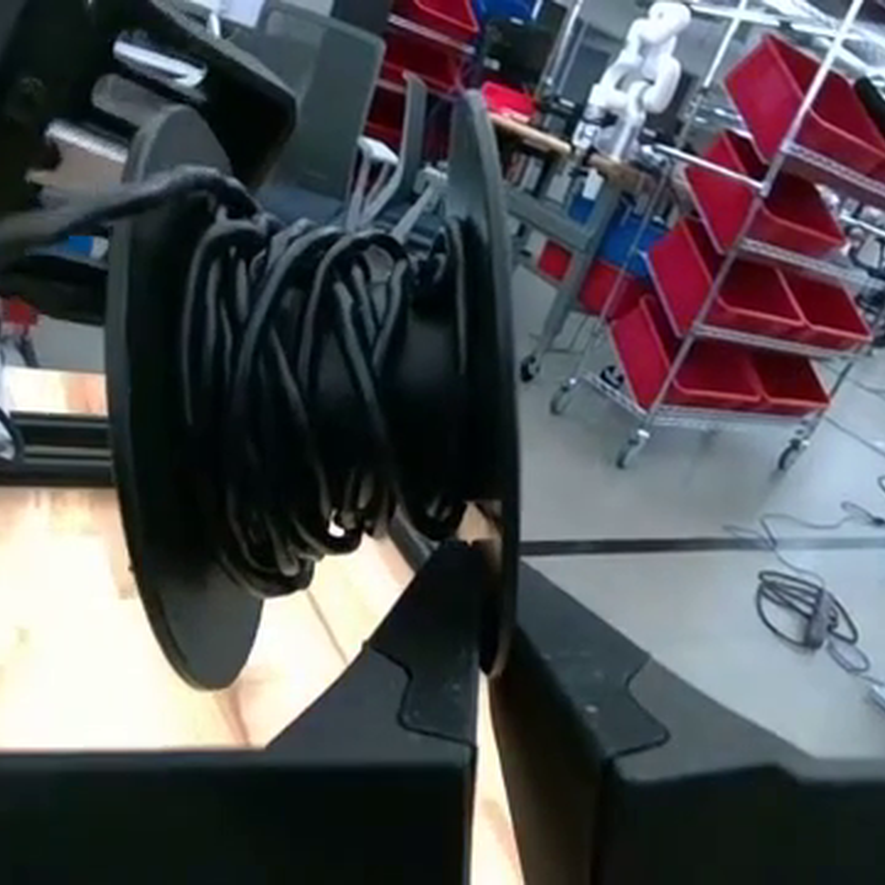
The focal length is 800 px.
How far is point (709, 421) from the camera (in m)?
3.218
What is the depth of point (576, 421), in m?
3.298
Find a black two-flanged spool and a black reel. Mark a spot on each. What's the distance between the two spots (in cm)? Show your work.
Black two-flanged spool: pixel (202, 605), depth ~ 11.1 cm
Black reel: pixel (242, 446), depth ~ 10.4 cm
Difference across the image ~ 2.3 cm
Depth difference = 11.1 - 10.4 = 0.7 cm
Total distance = sqrt(difference across the image**2 + depth difference**2) = sqrt(2.3**2 + 0.7**2) = 2.4 cm
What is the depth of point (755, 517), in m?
3.051
